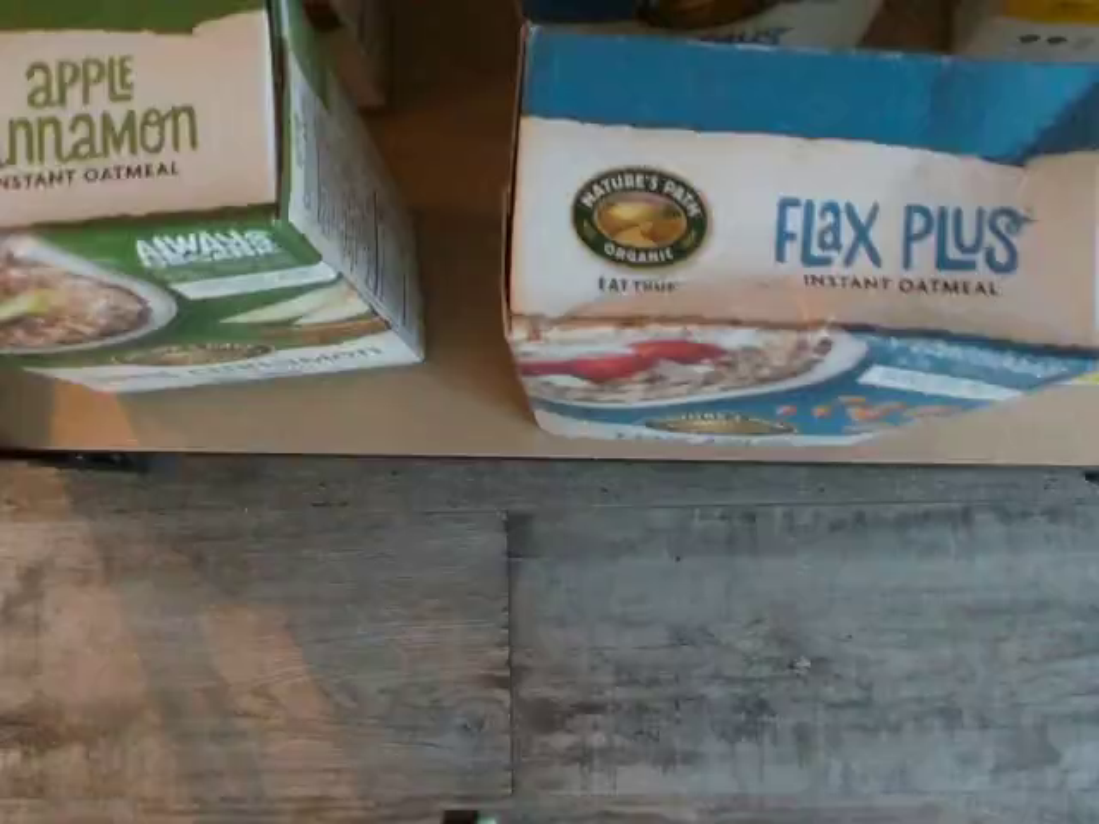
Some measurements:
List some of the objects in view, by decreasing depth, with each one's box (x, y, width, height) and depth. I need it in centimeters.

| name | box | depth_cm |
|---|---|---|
| blue oatmeal box | [508, 26, 591, 419] | 21.9 |
| green oatmeal box | [0, 0, 422, 393] | 21.5 |

